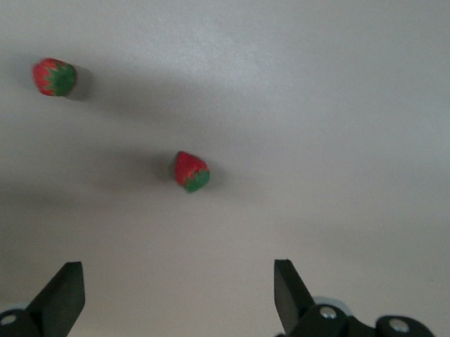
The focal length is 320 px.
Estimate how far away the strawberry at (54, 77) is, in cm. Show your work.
Actual span ≈ 2.9 cm
Edge pixels: (54, 59), (54, 95)
Span in the image = 95 - 59 = 36 px
Depth = focal length × actual span / span in the image = 320 × 2.9 / 36 = 25.8 cm
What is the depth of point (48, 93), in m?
0.268
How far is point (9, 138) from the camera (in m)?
0.299
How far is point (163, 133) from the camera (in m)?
0.310
